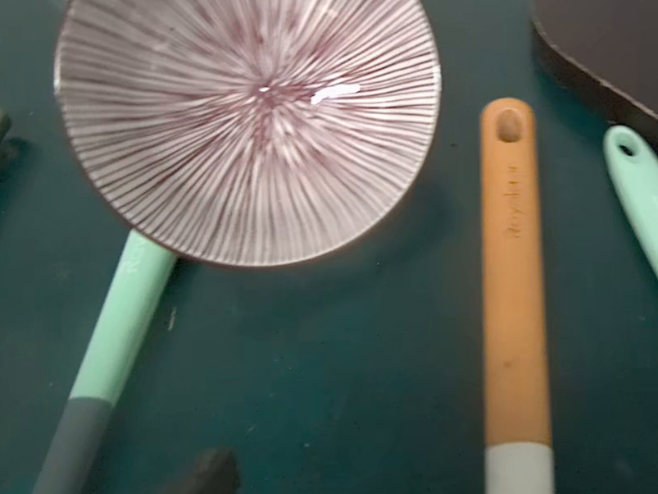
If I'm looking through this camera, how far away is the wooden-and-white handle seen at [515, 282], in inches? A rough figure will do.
7 inches

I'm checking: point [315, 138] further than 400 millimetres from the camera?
no

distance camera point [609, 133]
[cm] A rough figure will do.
20 centimetres

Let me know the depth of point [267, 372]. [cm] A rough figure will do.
20 centimetres

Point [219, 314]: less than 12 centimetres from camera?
no

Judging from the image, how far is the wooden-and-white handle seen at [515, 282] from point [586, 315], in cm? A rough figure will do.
3 centimetres

